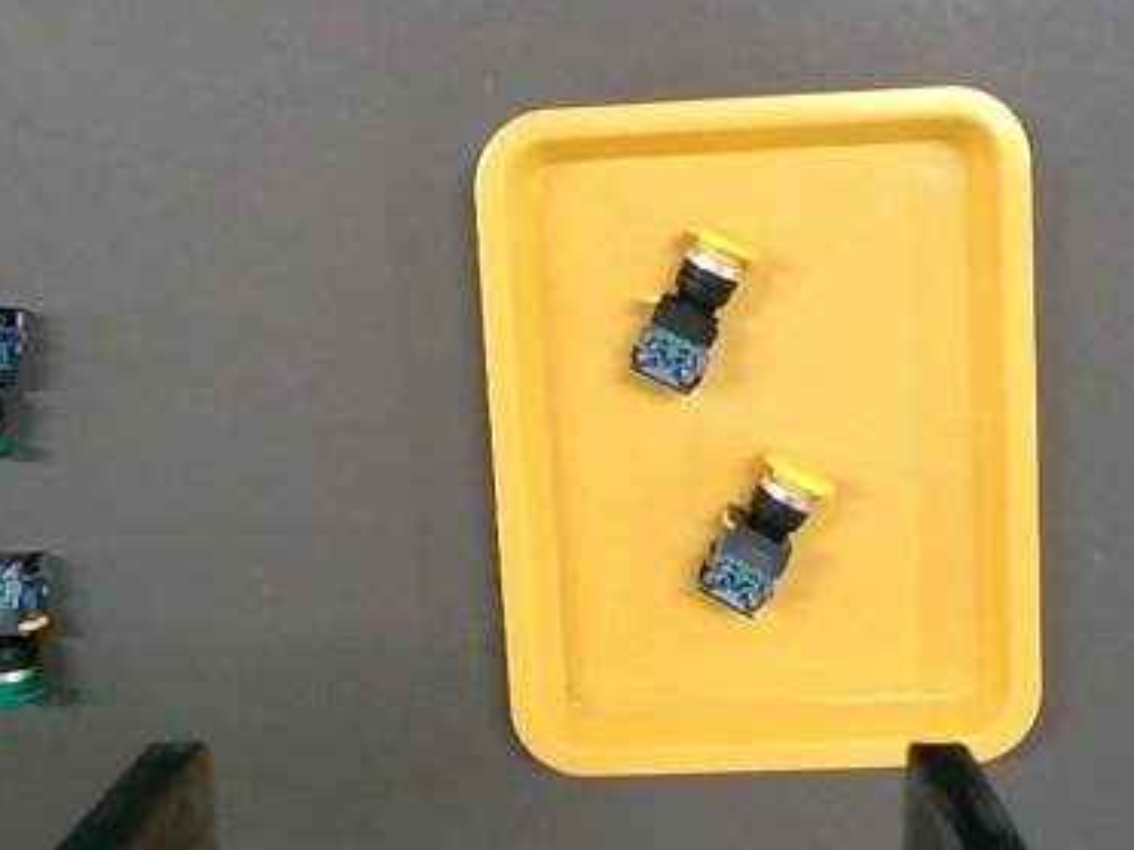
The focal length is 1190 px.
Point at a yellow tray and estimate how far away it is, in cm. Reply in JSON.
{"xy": [872, 356], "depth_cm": 60.2}
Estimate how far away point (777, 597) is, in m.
0.617
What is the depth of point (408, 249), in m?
0.612
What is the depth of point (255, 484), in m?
0.629
